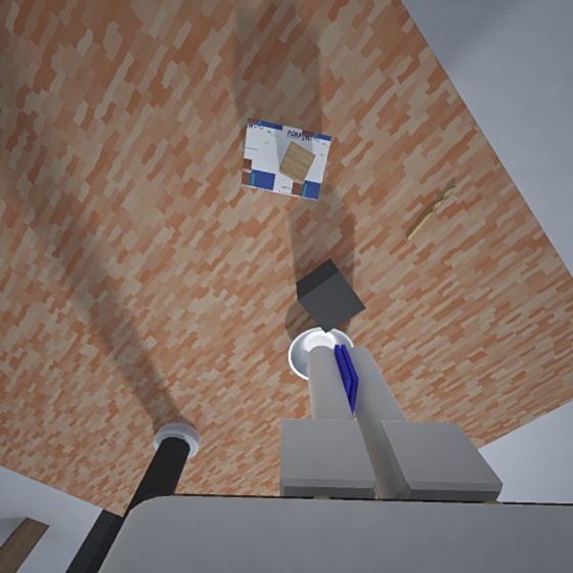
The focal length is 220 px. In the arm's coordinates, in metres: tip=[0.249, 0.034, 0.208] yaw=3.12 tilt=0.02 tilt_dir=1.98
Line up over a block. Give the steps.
Block: at (327, 297)
Going straight down, the gripper lands at: (303, 252)
Error right in the image ≈ 0.028 m
Error up in the image ≈ -0.042 m
Image right, in the arm's axes = (cos(yaw), sin(yaw)) = (cos(3.12), sin(3.12)) = (-1.000, 0.022)
Image up, in the arm's axes = (-sin(yaw), cos(yaw)) = (-0.022, -1.000)
Move = error right · image right + error up · image up = 0.028 · (-1.000, 0.022) + (-0.042) · (-0.022, -1.000) = (-0.027, 0.043) m
Target = tip + move = (0.249, 0.034) + (-0.027, 0.043) = (0.222, 0.077) m
Distance to move = √((-0.027)² + 0.043²) = 0.051 m
Already lined up (within 0.02 m)? 0.051 ≥ 0.02, so no
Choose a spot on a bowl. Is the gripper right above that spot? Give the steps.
Bowl: at (310, 341)
Going straight down, the gripper lands at: (303, 252)
Error right in the image ≈ 0.017 m
Error up in the image ≈ -0.151 m
Image right, in the arm's axes = (cos(yaw), sin(yaw)) = (cos(3.12), sin(3.12)) = (-1.000, 0.022)
Image up, in the arm's axes = (-sin(yaw), cos(yaw)) = (-0.022, -1.000)
Move = error right · image right + error up · image up = 0.017 · (-1.000, 0.022) + (-0.151) · (-0.022, -1.000) = (-0.014, 0.151) m
Target = tip + move = (0.249, 0.034) + (-0.014, 0.151) = (0.235, 0.185) m
Distance to move = √((-0.014)² + 0.151²) = 0.152 m
Lined up (within 0.02 m)? 0.152 ≥ 0.02, so no
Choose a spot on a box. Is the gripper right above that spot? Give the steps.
Box: at (271, 152)
Going straight down, the gripper lands at: (303, 252)
Error right in the image ≈ -0.040 m
Error up in the image ≈ 0.114 m
Image right, in the arm's axes = (cos(yaw), sin(yaw)) = (cos(3.12), sin(3.12)) = (-1.000, 0.022)
Image up, in the arm's axes = (-sin(yaw), cos(yaw)) = (-0.022, -1.000)
Move = error right · image right + error up · image up = -0.040 · (-1.000, 0.022) + 0.114 · (-0.022, -1.000) = (0.037, -0.115) m
Target = tip + move = (0.249, 0.034) + (0.037, -0.115) = (0.286, -0.081) m
Distance to move = √(0.037² + (-0.115)²) = 0.121 m
Lined up (within 0.02 m)? 0.121 ≥ 0.02, so no
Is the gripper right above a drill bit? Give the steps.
Drill bit: at (429, 215)
Going straight down, the gripper lands at: (303, 252)
Error right in the image ≈ 0.166 m
Error up in the image ≈ 0.054 m
Image right, in the arm's axes = (cos(yaw), sin(yaw)) = (cos(3.12), sin(3.12)) = (-1.000, 0.022)
Image up, in the arm's axes = (-sin(yaw), cos(yaw)) = (-0.022, -1.000)
Move = error right · image right + error up · image up = 0.166 · (-1.000, 0.022) + 0.054 · (-0.022, -1.000) = (-0.167, -0.050) m
Target = tip + move = (0.249, 0.034) + (-0.167, -0.050) = (0.082, -0.016) m
Distance to move = √((-0.167)² + (-0.050)²) = 0.174 m
Lined up (within 0.02 m)? 0.174 ≥ 0.02, so no
